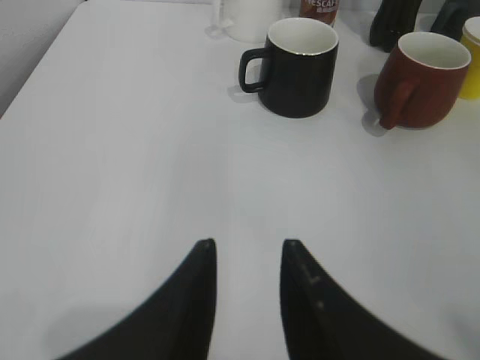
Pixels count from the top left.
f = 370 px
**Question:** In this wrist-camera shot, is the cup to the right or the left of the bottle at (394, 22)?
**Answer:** left

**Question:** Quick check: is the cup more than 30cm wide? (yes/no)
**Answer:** no

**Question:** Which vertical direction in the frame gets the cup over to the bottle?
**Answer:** up

